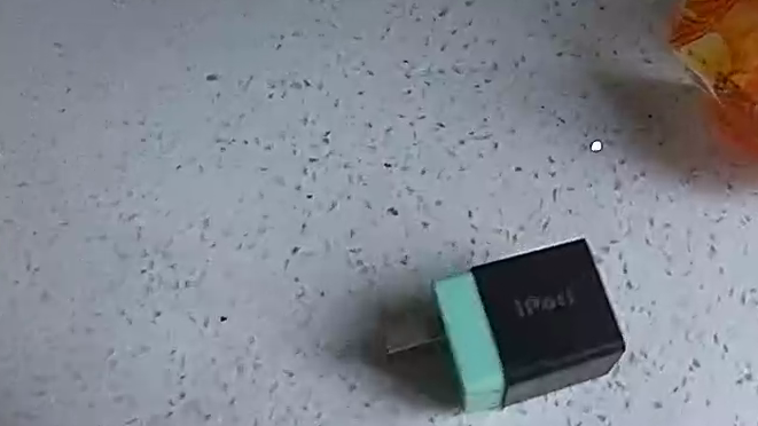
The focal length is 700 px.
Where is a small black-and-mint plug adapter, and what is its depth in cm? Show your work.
Pixel: (529, 325)
Edges: (448, 348), (608, 303)
Size in pixels = sqrt((608 - 448)^2 + (348 - 303)^2) = 166 px
Physical size ≈ 3.4 cm
Depth = focal length * physical size / size in pixels = 700 * 3.4 / 166 = 14.3 cm
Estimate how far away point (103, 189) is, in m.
0.184
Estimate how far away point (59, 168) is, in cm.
18.8
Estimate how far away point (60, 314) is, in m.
0.169
